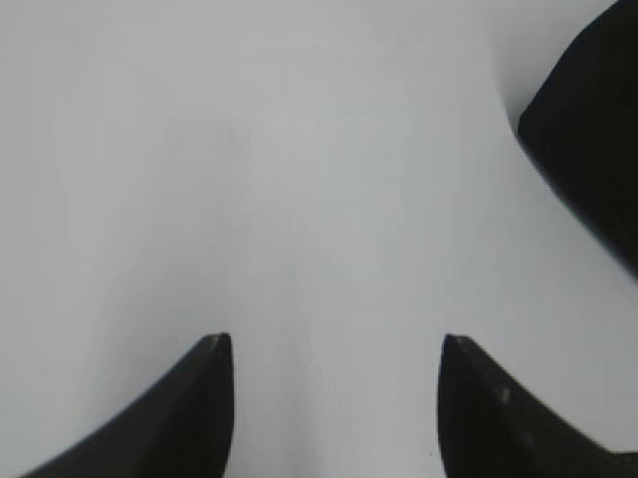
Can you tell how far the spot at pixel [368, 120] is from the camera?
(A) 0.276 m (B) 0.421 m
B
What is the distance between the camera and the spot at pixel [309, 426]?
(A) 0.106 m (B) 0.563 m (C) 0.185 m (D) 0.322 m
D
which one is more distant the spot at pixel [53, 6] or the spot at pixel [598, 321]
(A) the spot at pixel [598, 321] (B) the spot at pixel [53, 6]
B
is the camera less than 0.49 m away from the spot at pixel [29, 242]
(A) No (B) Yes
B
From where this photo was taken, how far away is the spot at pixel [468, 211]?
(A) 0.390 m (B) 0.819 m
A
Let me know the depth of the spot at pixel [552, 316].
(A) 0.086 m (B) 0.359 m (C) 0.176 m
B
